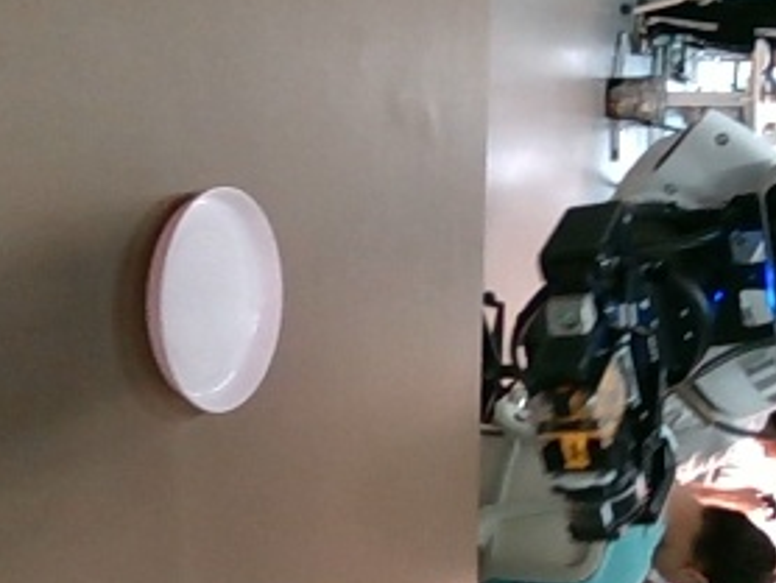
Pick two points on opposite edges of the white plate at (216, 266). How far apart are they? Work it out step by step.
Physical size ~ 18.1 cm
Opposite edges: (216, 188), (216, 411)
Size in pixels = 411 - 188 = 223 px
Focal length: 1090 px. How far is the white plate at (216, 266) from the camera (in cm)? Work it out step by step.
Depth = focal length * physical size / size in pixels = 1090 * 18.1 / 223 = 88.5 cm
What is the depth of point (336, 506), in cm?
115.2
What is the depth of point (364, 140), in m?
1.14
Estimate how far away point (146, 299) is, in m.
0.81
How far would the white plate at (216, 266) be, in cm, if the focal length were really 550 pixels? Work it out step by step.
Depth = focal length * physical size / size in pixels = 550 * 18.1 / 223 = 44.6 cm
